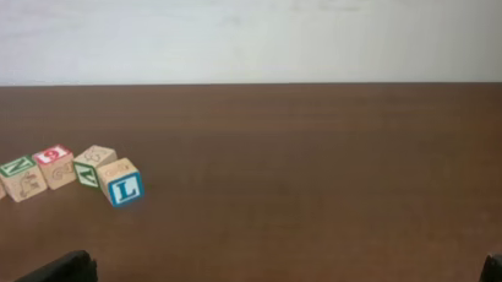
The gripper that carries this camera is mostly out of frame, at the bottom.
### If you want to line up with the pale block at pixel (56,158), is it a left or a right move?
left

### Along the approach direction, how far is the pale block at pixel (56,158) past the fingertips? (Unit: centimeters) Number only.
28.1

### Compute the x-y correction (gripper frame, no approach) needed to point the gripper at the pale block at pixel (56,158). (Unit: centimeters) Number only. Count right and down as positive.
[-23.6, 12.6]

